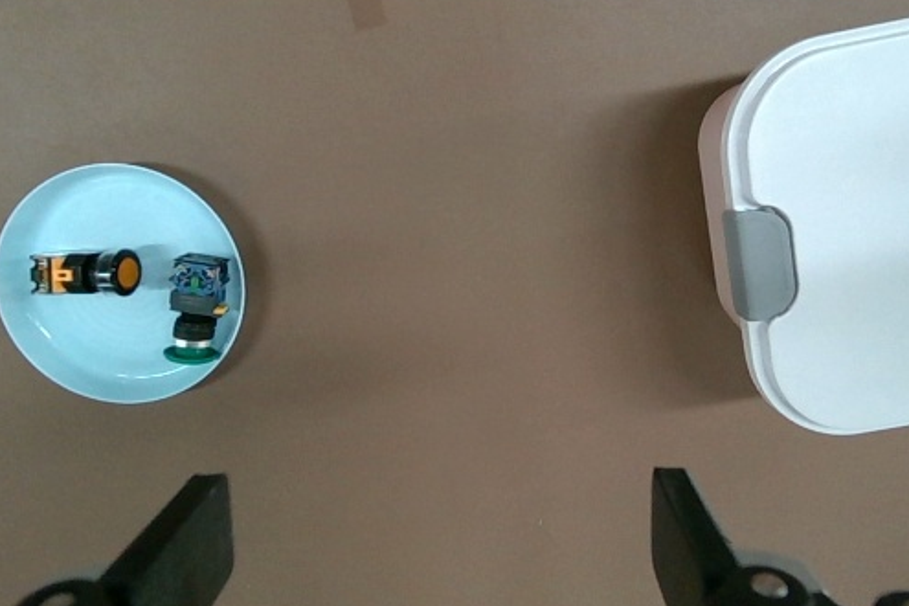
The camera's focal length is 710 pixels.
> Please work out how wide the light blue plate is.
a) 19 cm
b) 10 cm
a)
